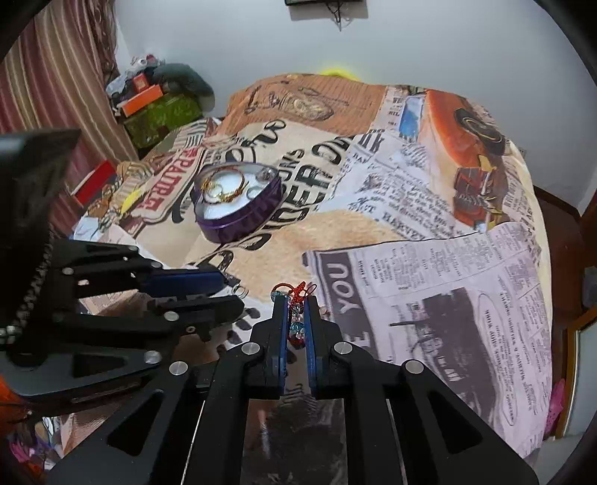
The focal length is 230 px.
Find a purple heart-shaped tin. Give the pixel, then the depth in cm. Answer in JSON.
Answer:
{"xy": [239, 228], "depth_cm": 22.3}

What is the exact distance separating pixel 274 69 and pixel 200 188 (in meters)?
1.33

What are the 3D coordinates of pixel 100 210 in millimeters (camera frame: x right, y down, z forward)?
(-740, -143, 662)

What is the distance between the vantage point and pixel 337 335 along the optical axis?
0.09 metres

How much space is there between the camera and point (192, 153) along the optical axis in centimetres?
33.8

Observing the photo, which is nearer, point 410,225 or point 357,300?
point 357,300

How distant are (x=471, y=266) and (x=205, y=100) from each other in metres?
1.88

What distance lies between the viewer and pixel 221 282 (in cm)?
15.5

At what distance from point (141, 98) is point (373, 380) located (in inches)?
65.40

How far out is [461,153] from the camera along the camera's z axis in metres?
0.36

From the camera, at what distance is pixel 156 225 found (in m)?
0.25

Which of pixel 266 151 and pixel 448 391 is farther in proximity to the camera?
pixel 266 151

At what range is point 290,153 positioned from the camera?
0.28 meters

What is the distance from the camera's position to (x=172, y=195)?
0.28 metres

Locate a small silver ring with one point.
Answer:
(241, 291)

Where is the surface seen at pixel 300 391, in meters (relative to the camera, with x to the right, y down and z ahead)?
(0.005, 0.079, 0.108)

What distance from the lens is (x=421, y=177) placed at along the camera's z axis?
0.940 ft

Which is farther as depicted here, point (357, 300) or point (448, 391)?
point (357, 300)

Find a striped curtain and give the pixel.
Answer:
[63, 86]

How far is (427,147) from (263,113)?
361mm
